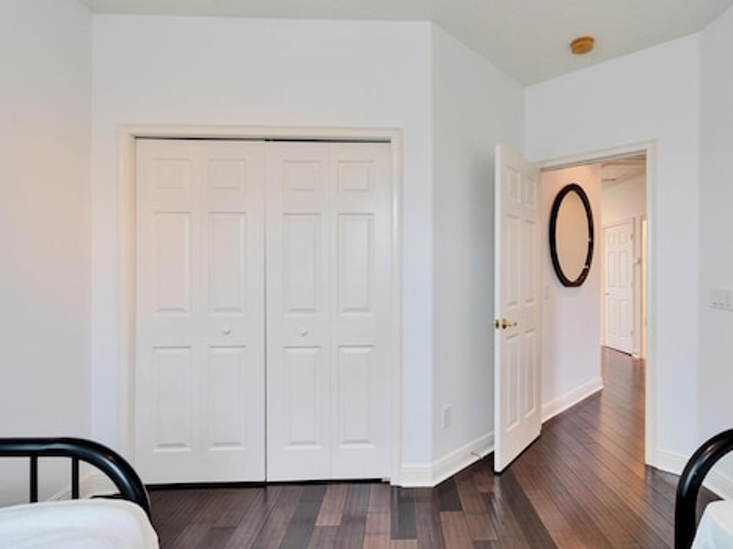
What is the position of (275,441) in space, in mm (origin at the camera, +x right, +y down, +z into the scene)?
(-498, 946, 2579)

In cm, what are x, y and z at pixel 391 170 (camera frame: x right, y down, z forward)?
(16, -59, 254)

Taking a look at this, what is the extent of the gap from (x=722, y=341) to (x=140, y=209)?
3301 millimetres

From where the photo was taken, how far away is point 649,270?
2.63 metres

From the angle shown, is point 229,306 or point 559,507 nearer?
point 559,507

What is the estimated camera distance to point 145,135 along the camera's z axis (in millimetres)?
2622

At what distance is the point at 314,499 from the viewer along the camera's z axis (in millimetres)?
2386

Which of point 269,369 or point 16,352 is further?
point 269,369

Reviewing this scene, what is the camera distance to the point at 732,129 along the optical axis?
2.21m

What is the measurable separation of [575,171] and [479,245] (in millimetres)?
1883

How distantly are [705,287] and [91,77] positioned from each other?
361 cm

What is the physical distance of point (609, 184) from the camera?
6428mm

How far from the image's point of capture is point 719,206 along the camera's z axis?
2291mm

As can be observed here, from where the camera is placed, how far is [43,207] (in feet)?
7.62

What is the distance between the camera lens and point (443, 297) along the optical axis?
2593 mm

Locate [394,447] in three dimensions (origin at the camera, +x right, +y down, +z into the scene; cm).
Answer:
(17, 98, 250)

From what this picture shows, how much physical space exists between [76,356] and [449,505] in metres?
2.08

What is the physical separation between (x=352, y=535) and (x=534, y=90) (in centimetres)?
307

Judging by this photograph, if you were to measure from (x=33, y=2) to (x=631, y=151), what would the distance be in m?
3.29

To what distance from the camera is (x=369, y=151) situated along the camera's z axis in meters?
2.58

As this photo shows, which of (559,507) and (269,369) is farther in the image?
(269,369)
